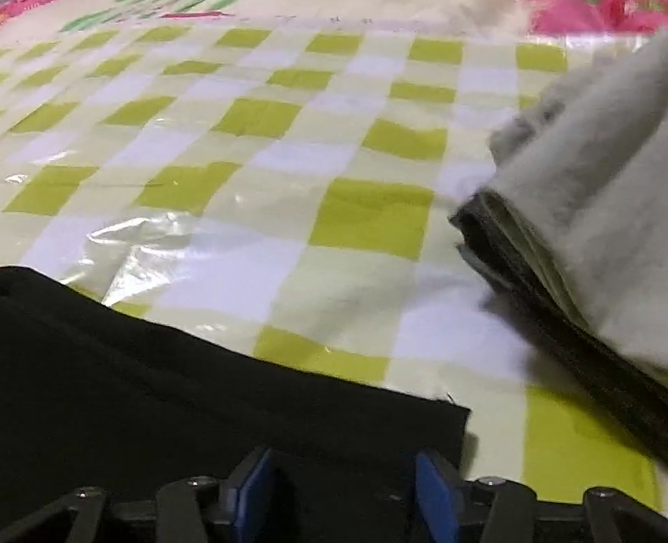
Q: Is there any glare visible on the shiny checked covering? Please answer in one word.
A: Yes
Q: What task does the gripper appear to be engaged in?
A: The gripper appears to be handling or folding fabric items.
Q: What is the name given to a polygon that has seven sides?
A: A heptagon
Q: What's the distance to the spot located at (185,398) from the camera position? No need to be exact.
A: approximately 144 mm
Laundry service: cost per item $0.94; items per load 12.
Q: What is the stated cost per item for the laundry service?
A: The stated cost per item is $0.94.
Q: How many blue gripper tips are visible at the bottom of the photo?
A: Two blue gripper tips are visible.
